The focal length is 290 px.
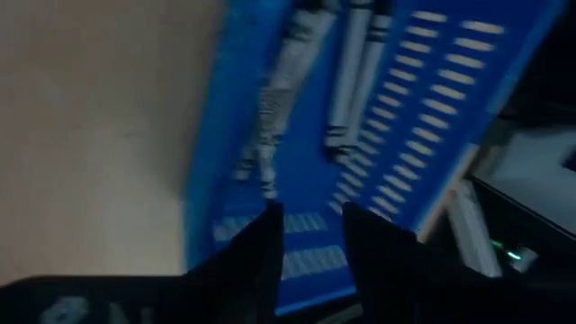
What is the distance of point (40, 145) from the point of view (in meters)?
0.10

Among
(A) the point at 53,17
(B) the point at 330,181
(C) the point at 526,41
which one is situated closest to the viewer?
(A) the point at 53,17

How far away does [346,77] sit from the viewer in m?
0.14

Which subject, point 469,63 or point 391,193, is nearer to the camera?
point 469,63

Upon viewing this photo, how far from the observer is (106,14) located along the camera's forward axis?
9.4cm

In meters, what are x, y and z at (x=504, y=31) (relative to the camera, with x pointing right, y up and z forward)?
(0.085, 0.053, 0.115)

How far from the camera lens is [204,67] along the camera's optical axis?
11.6 cm

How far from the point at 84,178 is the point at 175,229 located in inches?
1.93

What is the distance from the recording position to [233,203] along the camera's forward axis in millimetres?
151

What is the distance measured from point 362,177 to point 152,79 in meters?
0.12

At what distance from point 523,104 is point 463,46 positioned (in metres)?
0.18

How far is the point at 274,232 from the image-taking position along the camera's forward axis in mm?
81

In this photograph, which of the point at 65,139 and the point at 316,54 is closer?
the point at 65,139

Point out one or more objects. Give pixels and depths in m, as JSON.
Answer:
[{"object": "blue tray", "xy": [450, 107], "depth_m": 0.133}, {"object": "grey-silver crayons", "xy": [350, 81], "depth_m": 0.146}]

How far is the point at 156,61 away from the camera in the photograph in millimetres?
107

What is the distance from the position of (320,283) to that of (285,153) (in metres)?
0.07

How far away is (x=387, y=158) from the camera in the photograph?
157mm

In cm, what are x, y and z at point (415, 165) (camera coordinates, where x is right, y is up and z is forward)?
(6.3, 0.0, 14.6)
